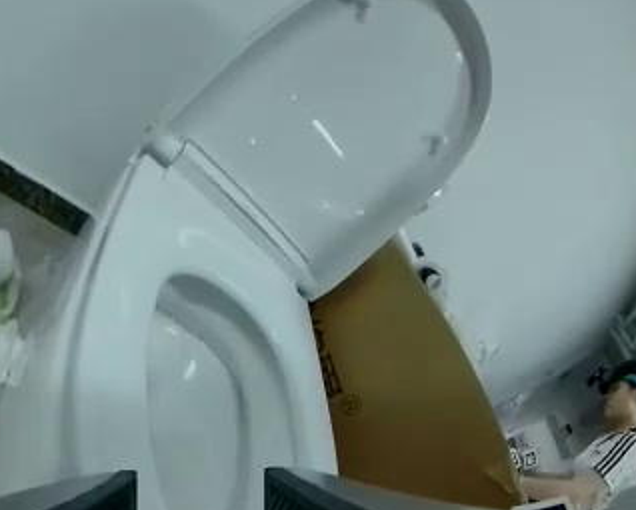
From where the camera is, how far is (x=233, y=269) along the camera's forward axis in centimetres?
38.1

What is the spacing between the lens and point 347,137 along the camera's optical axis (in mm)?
507

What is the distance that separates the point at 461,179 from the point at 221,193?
0.787 metres

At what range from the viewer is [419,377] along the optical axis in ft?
1.478

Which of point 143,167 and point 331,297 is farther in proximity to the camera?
point 331,297

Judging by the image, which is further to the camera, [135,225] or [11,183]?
[11,183]

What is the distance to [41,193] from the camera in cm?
57.3

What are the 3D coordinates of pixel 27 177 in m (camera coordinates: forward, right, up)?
(0.534, -0.688, 0.248)

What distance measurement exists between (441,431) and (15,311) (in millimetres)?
800

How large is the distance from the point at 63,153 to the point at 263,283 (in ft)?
1.971

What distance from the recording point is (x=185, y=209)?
35.0 centimetres

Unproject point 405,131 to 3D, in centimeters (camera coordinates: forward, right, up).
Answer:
(54.4, 15.3, 21.0)

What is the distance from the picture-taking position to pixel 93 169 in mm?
610

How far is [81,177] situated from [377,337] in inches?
29.89

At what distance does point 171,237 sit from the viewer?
0.295 meters

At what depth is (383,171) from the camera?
22.21 inches

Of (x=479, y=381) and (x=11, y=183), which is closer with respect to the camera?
(x=479, y=381)

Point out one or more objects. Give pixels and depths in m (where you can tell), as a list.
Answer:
- lid (355, 95): 0.480 m
- seat (99, 347)
